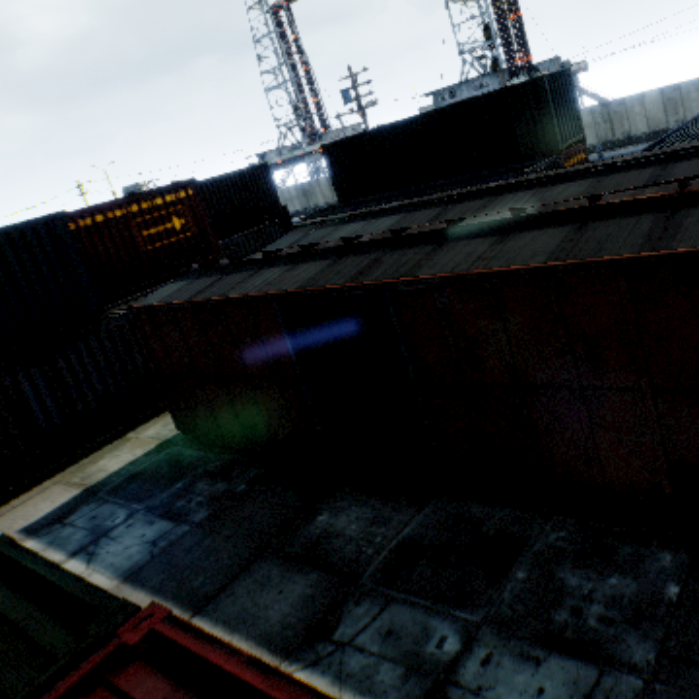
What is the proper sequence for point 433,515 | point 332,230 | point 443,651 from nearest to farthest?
point 443,651 < point 433,515 < point 332,230

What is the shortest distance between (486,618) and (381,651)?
49.3 inches

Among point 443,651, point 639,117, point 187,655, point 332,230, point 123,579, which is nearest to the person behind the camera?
point 187,655

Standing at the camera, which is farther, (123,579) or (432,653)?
(123,579)

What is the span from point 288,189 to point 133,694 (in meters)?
65.2

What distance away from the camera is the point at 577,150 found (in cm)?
2318

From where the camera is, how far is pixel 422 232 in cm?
977

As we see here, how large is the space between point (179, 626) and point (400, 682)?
378cm

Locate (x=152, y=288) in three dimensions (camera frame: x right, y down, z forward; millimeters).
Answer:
(-6228, -2151, 20626)

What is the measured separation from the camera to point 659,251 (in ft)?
20.3

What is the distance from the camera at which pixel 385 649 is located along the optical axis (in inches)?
299

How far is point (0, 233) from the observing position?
15257 mm

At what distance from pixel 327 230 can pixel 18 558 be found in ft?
36.8

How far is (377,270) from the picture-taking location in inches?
373

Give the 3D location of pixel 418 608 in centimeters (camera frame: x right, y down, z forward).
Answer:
(89, 307, 797)

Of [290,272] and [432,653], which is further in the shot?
[290,272]

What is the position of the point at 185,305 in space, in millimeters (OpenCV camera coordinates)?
(-3193, -980, 12726)

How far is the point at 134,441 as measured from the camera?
55.3 feet

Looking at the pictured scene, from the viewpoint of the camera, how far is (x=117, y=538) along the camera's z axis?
1231 cm

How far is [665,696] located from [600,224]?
16.4ft

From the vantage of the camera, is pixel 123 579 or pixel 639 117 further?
pixel 639 117

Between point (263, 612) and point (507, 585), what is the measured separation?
3.32 m

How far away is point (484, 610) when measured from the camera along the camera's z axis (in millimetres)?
7553
